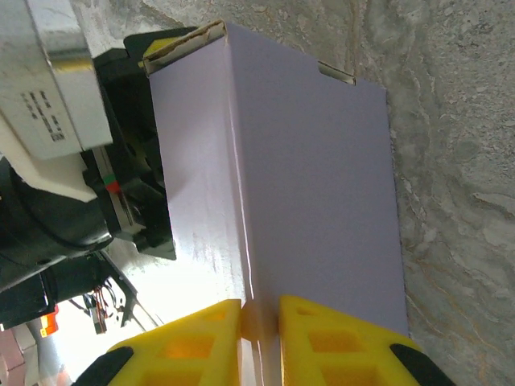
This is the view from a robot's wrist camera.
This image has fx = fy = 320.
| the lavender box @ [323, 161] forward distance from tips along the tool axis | 4.8cm. |
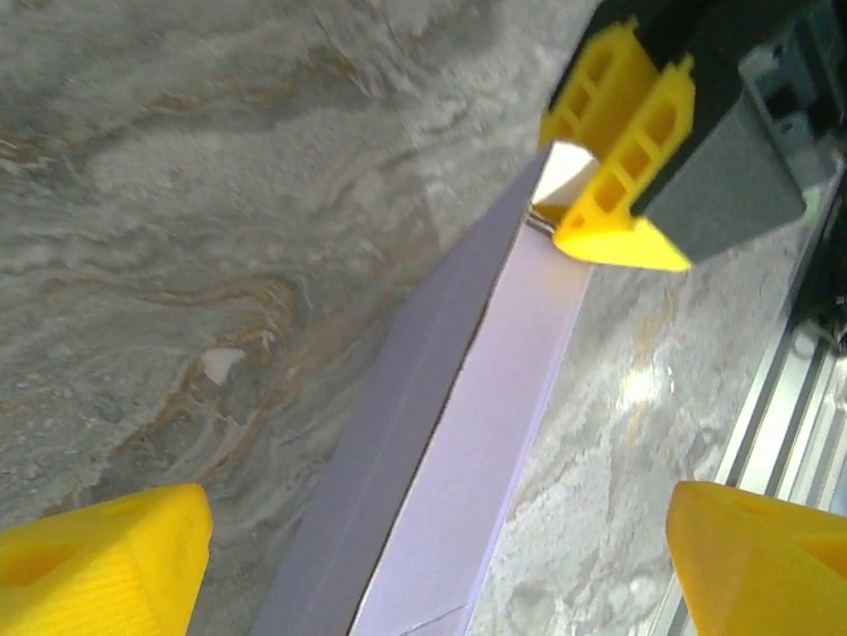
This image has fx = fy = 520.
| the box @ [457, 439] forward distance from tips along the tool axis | 4.7cm. |
